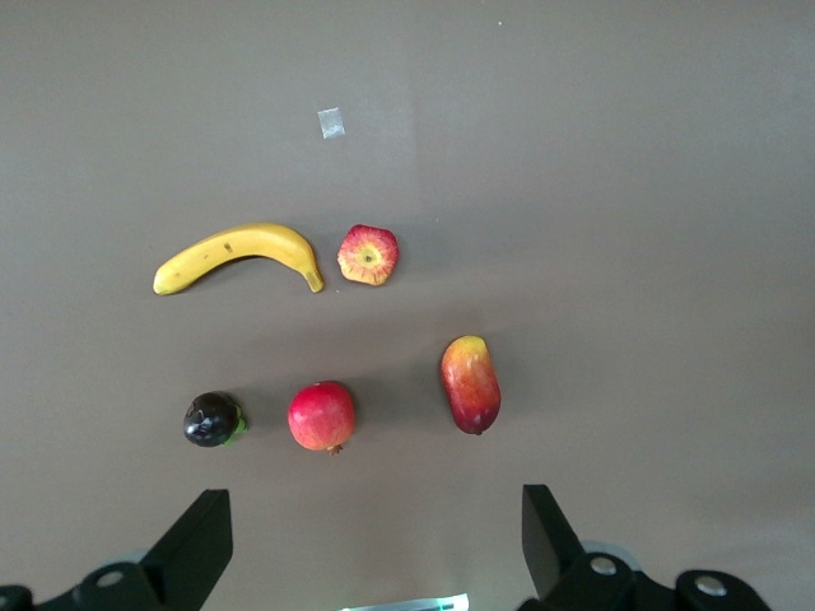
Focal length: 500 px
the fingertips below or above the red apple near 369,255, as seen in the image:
Below.
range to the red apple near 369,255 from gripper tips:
38.2 centimeters.
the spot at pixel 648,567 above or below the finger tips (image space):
Below.
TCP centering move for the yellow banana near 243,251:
Left by 17.4 centimeters / up by 9.4 centimeters.
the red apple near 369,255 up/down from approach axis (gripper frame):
Up by 8.9 centimeters.
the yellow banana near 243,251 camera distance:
54.0 centimeters.
